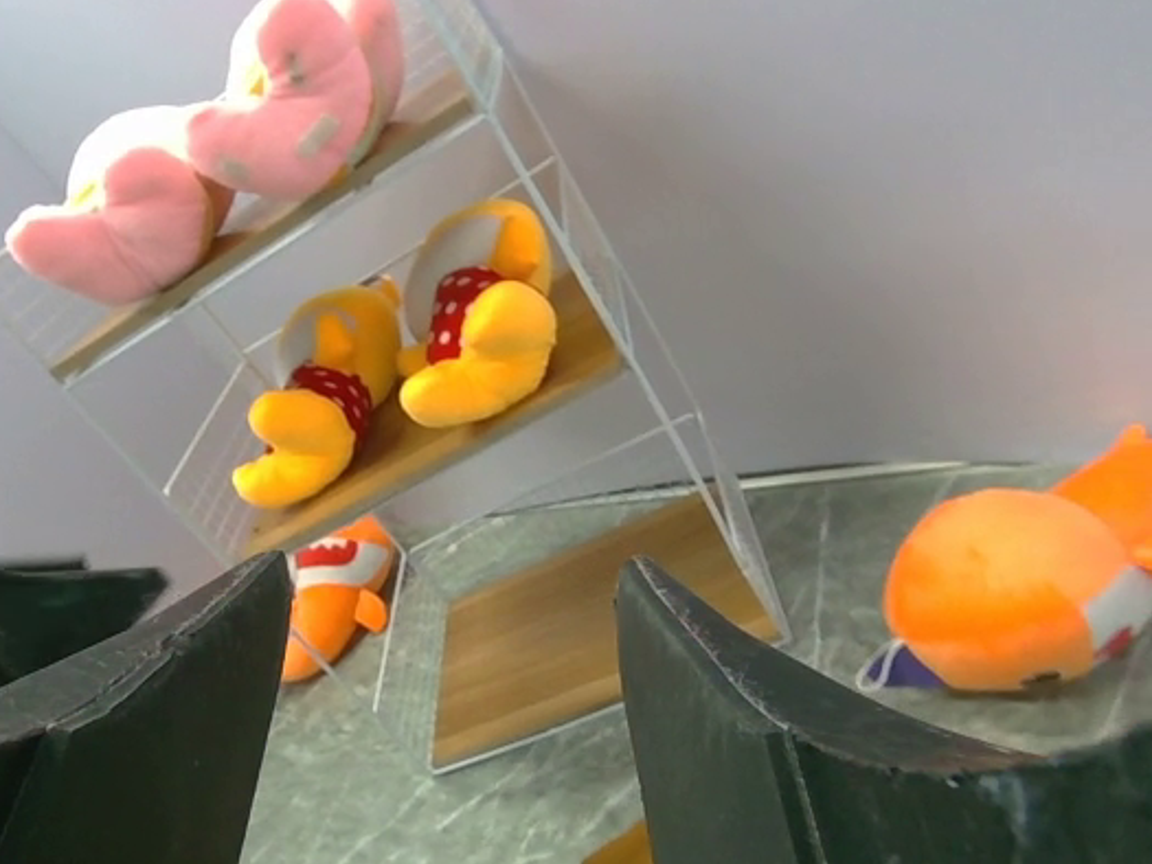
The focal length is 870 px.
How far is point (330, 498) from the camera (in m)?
0.567
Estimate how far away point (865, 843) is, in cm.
5.2
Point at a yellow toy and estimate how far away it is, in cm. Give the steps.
Position in the image: (336, 351)
Edges: (278, 507), (366, 285)
Apparent span = √((366 - 278)² + (507 - 285)²) = 239 px
Real span ≈ 17.5 cm
Depth = focal length · real span / apparent span = 870 · 17.5 / 239 = 63.7 cm
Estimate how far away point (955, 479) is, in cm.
61.8
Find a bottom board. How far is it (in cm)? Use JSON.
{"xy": [532, 639], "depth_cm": 72.7}
